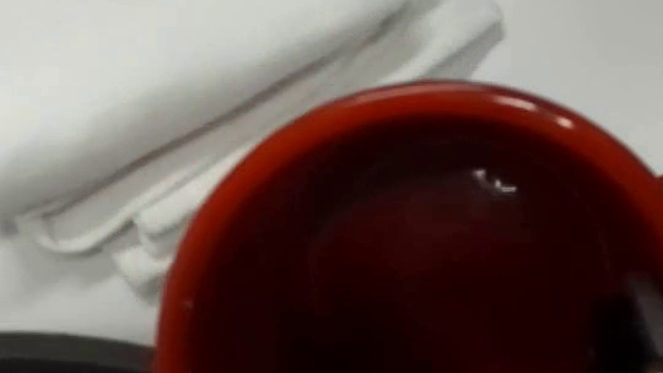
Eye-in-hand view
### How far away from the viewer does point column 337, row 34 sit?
27.4 centimetres

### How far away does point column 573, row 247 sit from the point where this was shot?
19.1 centimetres

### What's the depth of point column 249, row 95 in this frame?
27.5 centimetres

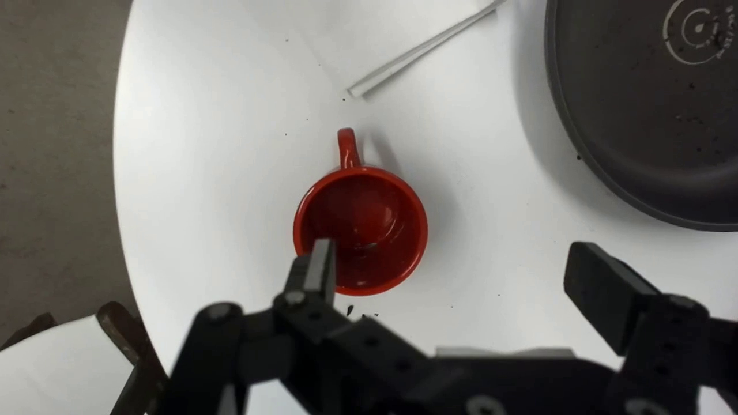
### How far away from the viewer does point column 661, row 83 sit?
34.8 centimetres

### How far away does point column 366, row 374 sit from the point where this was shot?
8.4 centimetres

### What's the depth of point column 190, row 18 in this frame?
32.4 centimetres

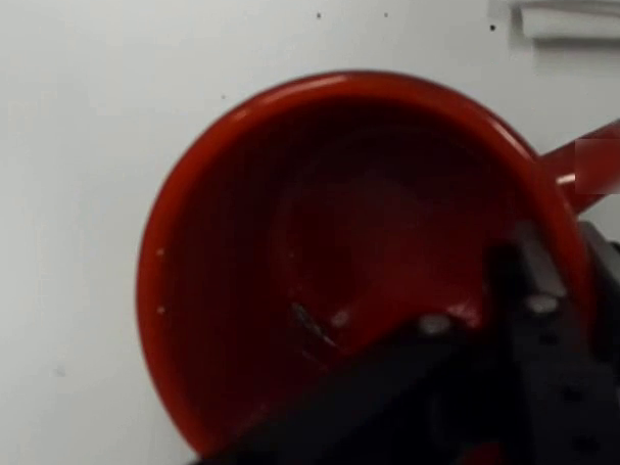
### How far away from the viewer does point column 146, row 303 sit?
16.9 centimetres

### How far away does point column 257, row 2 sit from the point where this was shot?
24.4 centimetres

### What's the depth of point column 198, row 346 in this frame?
18.2 centimetres

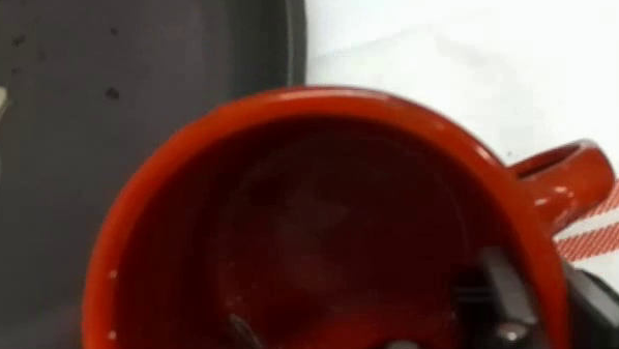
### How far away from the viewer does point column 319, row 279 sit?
20.9 centimetres

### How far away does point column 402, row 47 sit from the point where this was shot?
28.7 centimetres

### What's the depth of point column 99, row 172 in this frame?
30.6 centimetres

